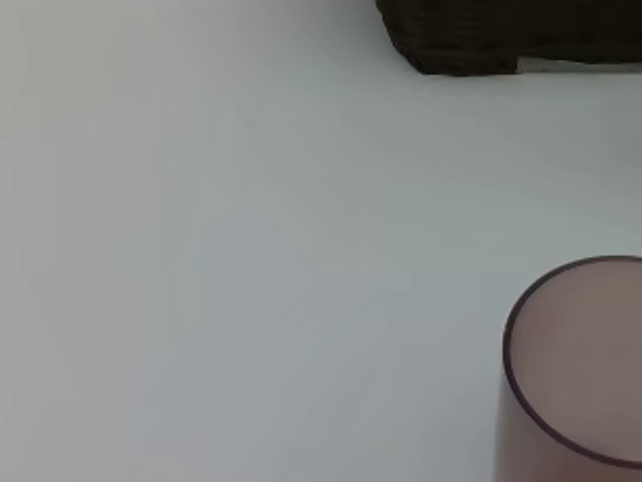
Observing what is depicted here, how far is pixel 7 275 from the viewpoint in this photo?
1.534 feet

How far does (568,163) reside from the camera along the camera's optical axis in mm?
500

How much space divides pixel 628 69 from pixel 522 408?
0.26 m

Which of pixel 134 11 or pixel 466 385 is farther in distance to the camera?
pixel 134 11

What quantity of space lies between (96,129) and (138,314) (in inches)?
3.89

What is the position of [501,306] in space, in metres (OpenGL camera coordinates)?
(0.065, -0.024, -0.453)

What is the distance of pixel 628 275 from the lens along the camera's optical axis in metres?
0.35

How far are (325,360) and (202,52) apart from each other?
17.3 cm

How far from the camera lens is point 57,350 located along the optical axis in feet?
1.46

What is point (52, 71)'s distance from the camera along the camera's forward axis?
542 millimetres

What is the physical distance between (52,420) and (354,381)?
0.10 m

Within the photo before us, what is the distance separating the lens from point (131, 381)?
1.425 ft

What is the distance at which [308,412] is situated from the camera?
0.42m

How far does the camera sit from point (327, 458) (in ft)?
1.35

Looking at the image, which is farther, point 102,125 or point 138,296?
point 102,125

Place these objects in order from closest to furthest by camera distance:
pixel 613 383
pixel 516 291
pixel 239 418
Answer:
pixel 613 383
pixel 239 418
pixel 516 291

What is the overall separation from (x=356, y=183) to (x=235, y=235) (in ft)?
0.17

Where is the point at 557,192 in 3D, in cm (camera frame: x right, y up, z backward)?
(9.3, 1.9, -49.0)

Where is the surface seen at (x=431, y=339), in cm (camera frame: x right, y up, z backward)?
(3.9, -3.5, -44.4)

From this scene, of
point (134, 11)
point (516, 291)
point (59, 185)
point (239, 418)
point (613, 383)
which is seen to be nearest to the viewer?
point (613, 383)

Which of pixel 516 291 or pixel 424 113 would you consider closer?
pixel 516 291

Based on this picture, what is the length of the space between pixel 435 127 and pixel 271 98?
2.76 inches

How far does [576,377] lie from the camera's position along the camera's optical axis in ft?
1.24
